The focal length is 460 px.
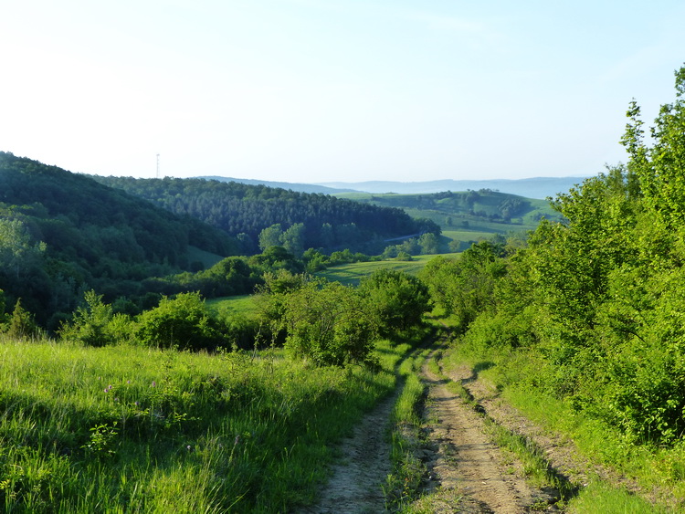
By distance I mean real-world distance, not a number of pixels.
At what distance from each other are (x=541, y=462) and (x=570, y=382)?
16.0 feet

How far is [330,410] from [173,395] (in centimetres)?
434

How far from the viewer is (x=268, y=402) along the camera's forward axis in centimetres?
943

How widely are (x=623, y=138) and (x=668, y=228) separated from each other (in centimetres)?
241

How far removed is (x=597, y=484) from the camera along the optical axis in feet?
25.3

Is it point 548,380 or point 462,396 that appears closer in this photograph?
point 548,380

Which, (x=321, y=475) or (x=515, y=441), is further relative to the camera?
(x=515, y=441)

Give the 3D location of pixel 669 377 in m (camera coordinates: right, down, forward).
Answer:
(5.75, 2.12, 8.09)

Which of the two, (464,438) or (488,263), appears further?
(488,263)

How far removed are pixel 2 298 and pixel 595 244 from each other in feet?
154

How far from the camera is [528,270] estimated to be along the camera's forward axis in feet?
77.5

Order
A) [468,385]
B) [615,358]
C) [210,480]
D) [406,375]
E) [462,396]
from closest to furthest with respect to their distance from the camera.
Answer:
[210,480], [615,358], [462,396], [468,385], [406,375]

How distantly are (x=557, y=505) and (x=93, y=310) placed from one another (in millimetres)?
21012

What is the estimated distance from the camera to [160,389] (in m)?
8.34

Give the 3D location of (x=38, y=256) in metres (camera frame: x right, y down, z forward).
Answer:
(-48.46, -0.15, 73.56)

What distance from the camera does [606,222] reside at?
1205 centimetres

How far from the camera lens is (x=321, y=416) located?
34.8 feet

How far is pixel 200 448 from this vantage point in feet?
23.0

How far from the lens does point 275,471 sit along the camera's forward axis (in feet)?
23.6

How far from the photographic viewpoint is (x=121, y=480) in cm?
559

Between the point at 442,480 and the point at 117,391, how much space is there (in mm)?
5807

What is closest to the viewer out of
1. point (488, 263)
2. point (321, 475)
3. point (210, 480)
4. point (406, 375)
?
point (210, 480)

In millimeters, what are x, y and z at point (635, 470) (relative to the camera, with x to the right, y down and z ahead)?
(5323, 3886, 8383)
